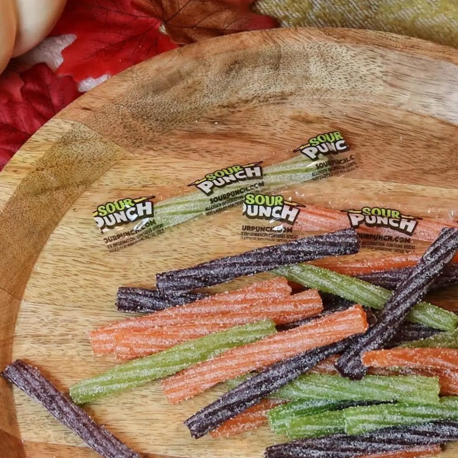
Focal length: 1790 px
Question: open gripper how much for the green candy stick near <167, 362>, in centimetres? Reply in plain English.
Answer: The green candy stick near <167, 362> is roughly 1.0 cm across.

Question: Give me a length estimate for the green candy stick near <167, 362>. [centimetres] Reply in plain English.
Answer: A ruler laid along the green candy stick near <167, 362> would read about 8.1 cm.

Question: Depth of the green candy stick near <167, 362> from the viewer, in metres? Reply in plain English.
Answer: The range from the camera to the green candy stick near <167, 362> is 0.675 m.

